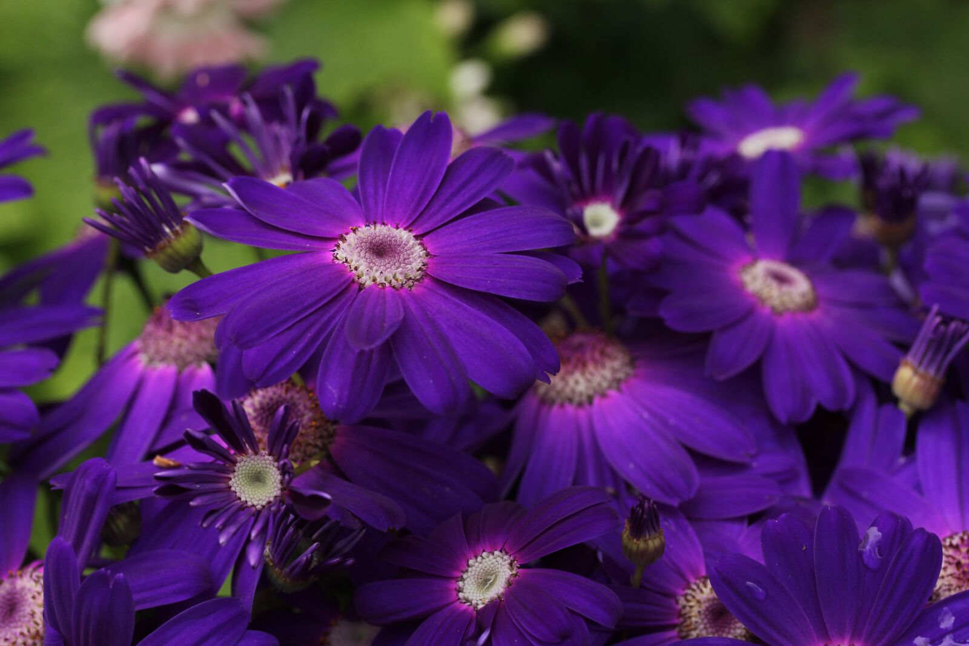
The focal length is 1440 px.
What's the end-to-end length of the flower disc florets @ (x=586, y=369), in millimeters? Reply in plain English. Lengthwise, the flower disc florets @ (x=586, y=369) comes in at around 14 mm.
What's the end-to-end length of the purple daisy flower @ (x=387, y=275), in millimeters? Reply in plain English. Lengthwise, the purple daisy flower @ (x=387, y=275) comes in at around 48 mm.
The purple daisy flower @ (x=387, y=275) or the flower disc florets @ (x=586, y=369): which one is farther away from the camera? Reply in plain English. For the purple daisy flower @ (x=387, y=275) versus the flower disc florets @ (x=586, y=369), the deeper object is the flower disc florets.
